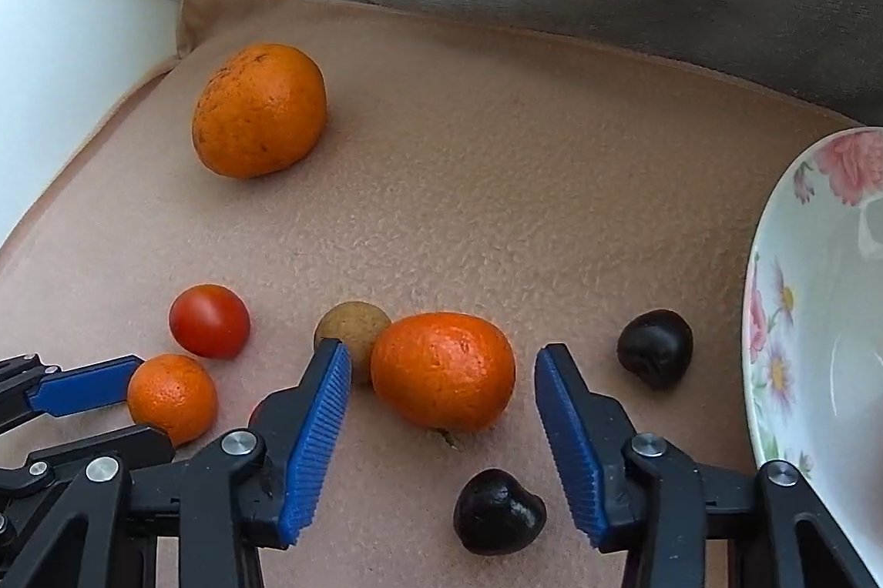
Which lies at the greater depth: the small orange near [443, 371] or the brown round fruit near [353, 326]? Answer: That would be the brown round fruit.
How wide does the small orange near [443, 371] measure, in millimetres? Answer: About 41 millimetres across.
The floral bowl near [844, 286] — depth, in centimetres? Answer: 11.7 centimetres, roughly.
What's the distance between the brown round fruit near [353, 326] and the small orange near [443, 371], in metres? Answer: approx 0.038 metres
